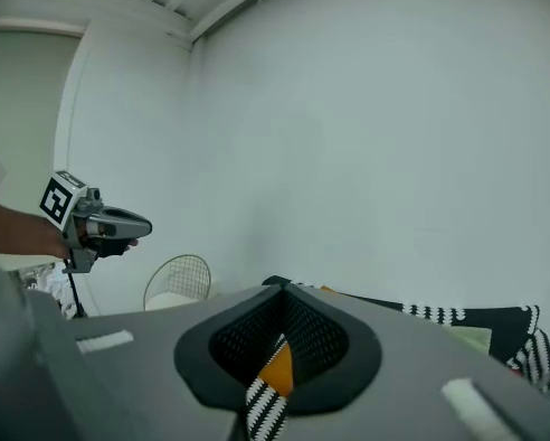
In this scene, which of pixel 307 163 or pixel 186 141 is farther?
pixel 186 141

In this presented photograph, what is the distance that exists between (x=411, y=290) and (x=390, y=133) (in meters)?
0.873

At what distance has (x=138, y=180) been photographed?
1.231 m

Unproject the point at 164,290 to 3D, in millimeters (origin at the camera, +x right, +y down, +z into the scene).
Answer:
(-1064, 688, 1446)

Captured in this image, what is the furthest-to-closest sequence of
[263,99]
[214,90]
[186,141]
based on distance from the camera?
[186,141]
[214,90]
[263,99]

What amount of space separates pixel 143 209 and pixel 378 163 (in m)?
1.801

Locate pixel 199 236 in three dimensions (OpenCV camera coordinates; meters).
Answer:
(-0.785, 0.176, 1.695)

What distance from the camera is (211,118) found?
132.7 cm

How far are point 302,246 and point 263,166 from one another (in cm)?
61.6

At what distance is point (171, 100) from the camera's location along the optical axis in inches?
51.40

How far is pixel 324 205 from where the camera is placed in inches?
38.25

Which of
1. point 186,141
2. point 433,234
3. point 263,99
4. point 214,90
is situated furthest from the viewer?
point 186,141

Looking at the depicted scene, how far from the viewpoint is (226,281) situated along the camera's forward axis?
1.595 m

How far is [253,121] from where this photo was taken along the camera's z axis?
1.117 metres

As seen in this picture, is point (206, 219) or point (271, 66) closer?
point (271, 66)

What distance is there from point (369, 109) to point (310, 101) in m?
0.366

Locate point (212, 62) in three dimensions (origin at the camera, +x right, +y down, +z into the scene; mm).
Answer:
(-650, -1551, 1225)

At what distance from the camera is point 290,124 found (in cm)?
98.3

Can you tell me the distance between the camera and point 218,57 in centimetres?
118.3

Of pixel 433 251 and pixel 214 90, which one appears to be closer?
pixel 433 251

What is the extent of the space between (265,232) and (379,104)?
3.566 ft

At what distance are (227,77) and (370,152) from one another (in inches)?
53.28

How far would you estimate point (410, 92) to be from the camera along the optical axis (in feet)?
1.858
